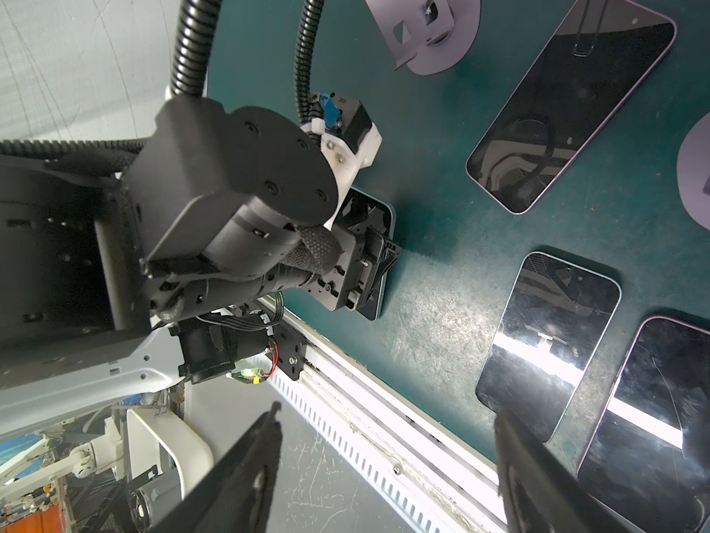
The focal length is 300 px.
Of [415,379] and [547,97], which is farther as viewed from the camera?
[415,379]

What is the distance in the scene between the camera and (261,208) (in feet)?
0.391

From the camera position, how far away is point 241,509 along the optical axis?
3.07 inches

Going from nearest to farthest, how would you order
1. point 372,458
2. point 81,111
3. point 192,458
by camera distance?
point 372,458
point 81,111
point 192,458

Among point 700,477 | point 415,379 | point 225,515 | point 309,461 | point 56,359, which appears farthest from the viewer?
point 309,461

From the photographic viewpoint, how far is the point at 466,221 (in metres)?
0.279

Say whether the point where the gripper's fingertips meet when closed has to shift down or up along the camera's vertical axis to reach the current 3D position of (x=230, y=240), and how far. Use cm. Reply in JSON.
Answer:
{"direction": "up", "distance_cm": 5.8}

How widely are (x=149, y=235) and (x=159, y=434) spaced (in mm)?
806

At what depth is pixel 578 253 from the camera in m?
0.219

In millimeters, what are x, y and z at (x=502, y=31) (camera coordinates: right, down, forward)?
(127, -190, 241)

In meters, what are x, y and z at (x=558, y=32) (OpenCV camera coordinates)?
(0.156, -0.169, 0.209)

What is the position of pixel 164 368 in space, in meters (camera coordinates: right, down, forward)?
(-0.216, 0.109, 0.374)

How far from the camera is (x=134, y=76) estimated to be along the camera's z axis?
0.559 m

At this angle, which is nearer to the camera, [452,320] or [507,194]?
[507,194]

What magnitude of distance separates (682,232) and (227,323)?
0.484 meters

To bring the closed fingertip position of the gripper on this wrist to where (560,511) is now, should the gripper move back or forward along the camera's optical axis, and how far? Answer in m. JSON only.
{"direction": "back", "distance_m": 0.038}

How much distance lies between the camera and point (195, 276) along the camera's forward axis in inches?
5.57

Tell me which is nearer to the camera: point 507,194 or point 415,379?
point 507,194

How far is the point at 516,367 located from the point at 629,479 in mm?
102

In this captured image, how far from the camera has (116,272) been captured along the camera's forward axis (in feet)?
0.462

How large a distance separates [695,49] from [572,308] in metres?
0.177

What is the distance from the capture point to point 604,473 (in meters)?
0.218

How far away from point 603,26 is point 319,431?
52.5 centimetres

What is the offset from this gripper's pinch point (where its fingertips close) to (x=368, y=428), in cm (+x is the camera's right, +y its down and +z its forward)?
(1.1, 14.8, 29.7)

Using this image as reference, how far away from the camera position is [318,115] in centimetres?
19.9

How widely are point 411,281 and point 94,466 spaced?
1.413 meters

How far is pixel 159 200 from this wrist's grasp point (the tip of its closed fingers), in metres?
0.110
